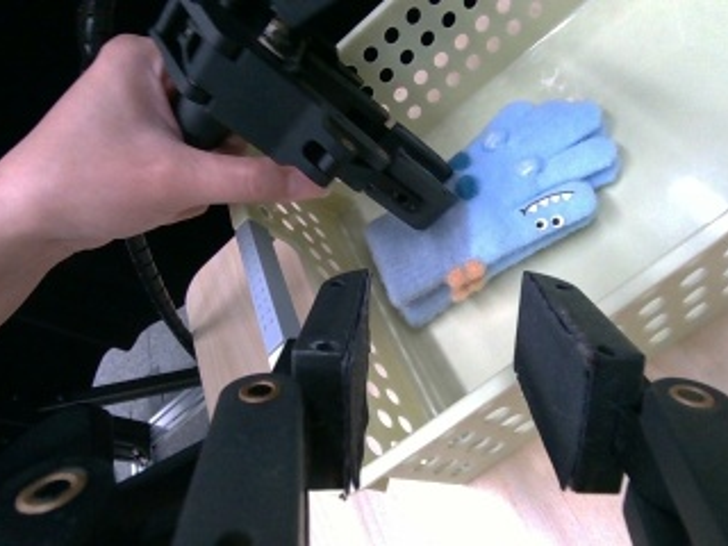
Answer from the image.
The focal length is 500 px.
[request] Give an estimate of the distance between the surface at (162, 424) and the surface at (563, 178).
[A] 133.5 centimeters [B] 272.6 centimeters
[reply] [A] 133.5 centimeters
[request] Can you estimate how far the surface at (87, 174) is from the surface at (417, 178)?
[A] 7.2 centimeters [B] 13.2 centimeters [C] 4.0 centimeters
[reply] [B] 13.2 centimeters
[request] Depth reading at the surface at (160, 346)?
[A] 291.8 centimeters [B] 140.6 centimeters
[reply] [B] 140.6 centimeters
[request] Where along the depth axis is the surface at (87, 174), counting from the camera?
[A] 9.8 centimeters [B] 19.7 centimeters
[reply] [B] 19.7 centimeters
